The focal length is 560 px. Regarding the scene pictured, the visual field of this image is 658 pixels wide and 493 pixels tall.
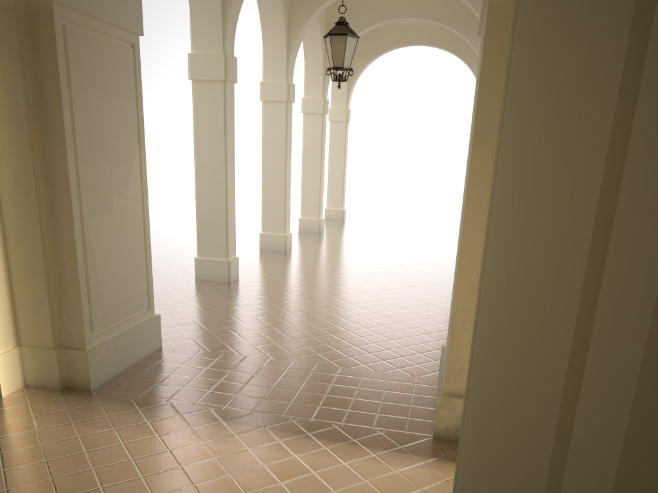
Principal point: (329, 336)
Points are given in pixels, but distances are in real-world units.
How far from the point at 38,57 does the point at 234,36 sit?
18.7ft

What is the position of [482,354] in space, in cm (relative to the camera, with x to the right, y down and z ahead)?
(34, 4, 125)

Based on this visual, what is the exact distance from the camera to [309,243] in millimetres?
15839

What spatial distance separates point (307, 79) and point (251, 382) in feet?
43.3

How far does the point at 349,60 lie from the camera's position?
7.61 m

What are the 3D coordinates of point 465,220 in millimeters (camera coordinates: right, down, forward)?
(1115, -945, 4593)

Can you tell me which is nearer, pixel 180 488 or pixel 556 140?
pixel 556 140

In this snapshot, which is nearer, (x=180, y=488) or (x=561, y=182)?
(x=561, y=182)

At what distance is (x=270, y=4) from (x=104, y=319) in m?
9.58

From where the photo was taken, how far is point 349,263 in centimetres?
1322

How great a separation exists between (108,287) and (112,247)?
435 mm

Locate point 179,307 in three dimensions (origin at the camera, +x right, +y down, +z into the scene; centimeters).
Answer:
(-238, -45, 898)

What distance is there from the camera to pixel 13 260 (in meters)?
5.51

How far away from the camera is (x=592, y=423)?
1.18ft

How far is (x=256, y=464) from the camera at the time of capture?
181 inches

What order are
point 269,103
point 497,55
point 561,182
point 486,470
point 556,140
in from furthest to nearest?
point 269,103 > point 497,55 > point 486,470 > point 556,140 > point 561,182

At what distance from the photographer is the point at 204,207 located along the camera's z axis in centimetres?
1049

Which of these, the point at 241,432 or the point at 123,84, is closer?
the point at 241,432

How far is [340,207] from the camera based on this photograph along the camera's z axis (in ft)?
70.2

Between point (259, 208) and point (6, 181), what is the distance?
19998 millimetres

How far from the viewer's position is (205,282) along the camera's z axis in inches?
424

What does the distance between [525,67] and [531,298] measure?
0.56m

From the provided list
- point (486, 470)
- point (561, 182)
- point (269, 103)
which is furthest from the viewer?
point (269, 103)
